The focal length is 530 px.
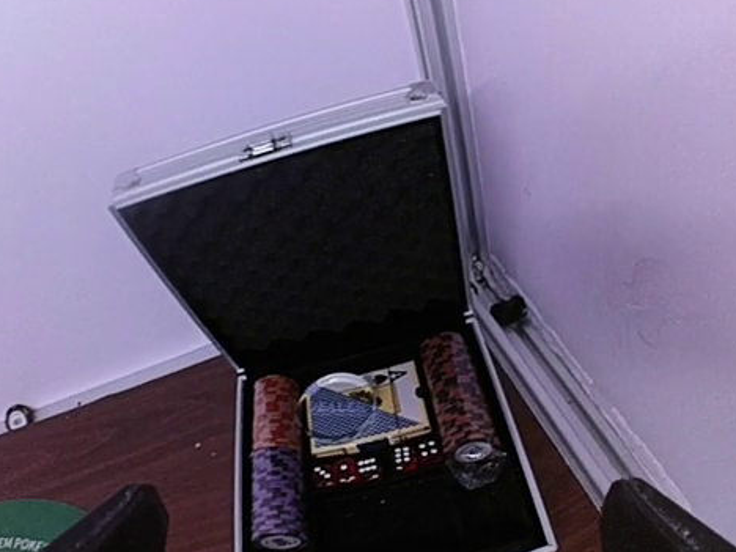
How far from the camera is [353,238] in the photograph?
34.4 centimetres

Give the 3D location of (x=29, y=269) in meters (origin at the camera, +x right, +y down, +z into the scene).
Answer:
(-0.314, -0.001, 0.427)

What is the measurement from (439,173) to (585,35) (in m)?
0.119

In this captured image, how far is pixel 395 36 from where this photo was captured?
0.406 m

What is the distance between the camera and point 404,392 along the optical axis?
40.4 centimetres

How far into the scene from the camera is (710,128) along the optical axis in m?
0.186

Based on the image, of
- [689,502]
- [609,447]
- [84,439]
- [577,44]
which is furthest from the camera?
[84,439]

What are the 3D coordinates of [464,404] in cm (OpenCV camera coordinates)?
(6.7, 9.0, 36.2)

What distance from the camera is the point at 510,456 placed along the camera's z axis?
0.343 m

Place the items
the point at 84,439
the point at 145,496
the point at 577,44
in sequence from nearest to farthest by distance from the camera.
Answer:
the point at 145,496 < the point at 577,44 < the point at 84,439

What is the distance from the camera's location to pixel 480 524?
32.1cm

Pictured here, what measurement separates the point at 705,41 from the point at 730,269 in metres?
0.105

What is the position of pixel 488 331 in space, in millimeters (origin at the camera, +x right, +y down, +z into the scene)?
(111, 52, 487)

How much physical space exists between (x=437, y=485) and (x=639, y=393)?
16.0 cm

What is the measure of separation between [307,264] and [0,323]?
0.347 m

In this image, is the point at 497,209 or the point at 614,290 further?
the point at 497,209

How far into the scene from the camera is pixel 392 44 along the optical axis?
40.9 cm

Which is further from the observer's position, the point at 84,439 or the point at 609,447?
the point at 84,439

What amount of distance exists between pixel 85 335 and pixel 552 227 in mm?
448

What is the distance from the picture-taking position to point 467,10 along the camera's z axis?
0.356 m

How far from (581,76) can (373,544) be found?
32.2 centimetres

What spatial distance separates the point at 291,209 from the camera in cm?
31.8

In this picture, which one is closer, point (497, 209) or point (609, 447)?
point (609, 447)
